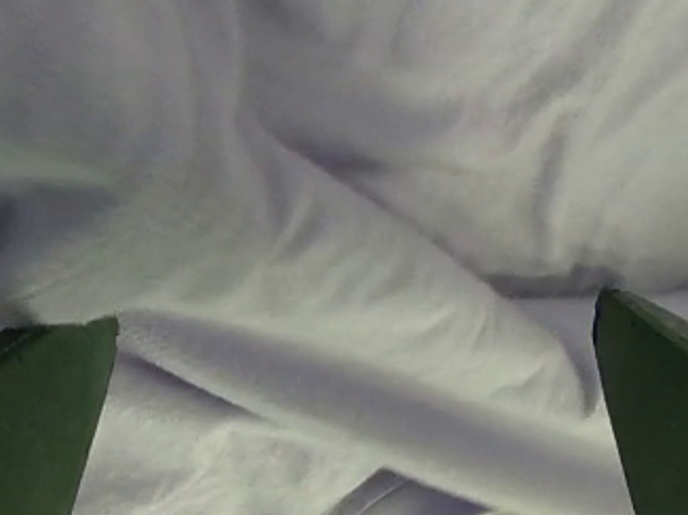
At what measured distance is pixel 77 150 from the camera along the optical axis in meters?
0.131

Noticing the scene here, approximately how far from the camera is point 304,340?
0.666 ft

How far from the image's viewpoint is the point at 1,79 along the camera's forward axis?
0.117 m

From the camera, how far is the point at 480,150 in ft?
0.689

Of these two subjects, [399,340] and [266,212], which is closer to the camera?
[266,212]

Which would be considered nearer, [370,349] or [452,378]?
[370,349]

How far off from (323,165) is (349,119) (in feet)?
0.041

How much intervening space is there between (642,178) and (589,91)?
58 mm

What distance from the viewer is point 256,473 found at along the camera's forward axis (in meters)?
0.240

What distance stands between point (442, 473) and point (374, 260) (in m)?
0.105

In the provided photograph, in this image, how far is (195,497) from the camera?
0.227 metres

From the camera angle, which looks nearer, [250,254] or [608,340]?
[608,340]

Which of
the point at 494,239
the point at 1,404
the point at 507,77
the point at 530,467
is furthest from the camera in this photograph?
the point at 530,467

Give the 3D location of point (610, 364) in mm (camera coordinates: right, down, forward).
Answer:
(45, 18, 139)

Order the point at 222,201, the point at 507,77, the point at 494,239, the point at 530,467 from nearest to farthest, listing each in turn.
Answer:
1. the point at 222,201
2. the point at 507,77
3. the point at 494,239
4. the point at 530,467

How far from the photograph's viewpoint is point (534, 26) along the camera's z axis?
186mm

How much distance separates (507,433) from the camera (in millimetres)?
285

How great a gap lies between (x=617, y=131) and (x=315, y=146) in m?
0.105

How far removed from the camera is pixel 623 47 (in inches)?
8.29

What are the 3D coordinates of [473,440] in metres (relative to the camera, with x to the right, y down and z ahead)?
(0.042, 0.059, 0.273)

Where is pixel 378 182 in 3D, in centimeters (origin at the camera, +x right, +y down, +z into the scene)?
(0.8, -1.8, 19.9)

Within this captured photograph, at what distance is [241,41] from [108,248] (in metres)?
0.044

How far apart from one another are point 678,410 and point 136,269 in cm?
9.5
